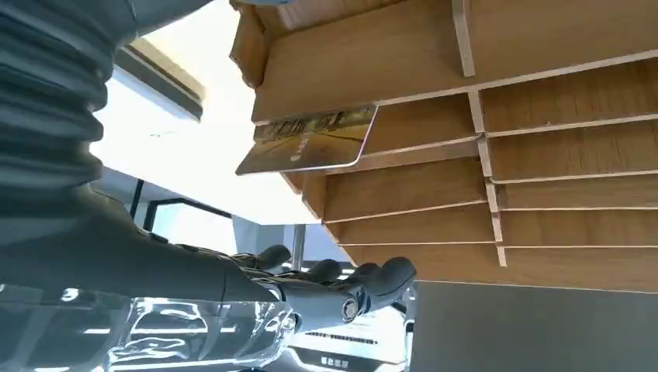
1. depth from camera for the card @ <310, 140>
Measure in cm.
It's roughly 13.7 cm from the lens.
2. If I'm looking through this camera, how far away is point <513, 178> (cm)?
The camera is 14.8 cm from point <513, 178>.
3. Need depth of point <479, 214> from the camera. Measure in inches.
About 7.6 in from the camera.
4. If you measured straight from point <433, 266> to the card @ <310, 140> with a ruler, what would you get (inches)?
I'd say 5.3 in.
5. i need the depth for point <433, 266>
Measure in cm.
It's roughly 22.3 cm from the lens.
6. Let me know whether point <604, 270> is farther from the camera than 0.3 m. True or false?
false
